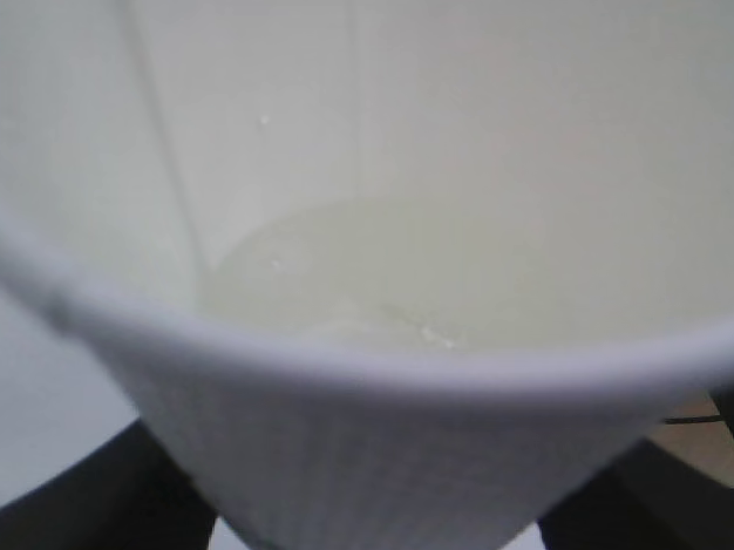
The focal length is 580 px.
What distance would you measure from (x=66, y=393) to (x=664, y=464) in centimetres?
33.1

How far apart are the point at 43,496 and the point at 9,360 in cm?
32.1

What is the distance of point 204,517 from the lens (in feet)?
0.331

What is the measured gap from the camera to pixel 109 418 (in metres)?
0.322

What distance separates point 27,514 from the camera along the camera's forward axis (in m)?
0.071

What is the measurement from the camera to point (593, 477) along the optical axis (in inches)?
3.30

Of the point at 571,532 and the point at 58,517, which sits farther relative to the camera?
the point at 571,532

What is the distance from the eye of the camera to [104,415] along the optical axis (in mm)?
323

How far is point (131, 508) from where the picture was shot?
0.073m

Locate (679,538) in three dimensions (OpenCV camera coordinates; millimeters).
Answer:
(33, 28, 63)

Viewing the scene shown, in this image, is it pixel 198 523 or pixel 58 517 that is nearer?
pixel 58 517

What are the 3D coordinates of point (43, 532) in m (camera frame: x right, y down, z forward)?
(-0.036, 0.029, 0.066)

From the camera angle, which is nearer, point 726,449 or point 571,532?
point 571,532

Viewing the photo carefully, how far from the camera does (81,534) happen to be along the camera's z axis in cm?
6.5

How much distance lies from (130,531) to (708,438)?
375 millimetres

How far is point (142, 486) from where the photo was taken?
7.7 centimetres

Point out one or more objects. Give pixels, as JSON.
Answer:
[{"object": "cup", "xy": [376, 439]}]
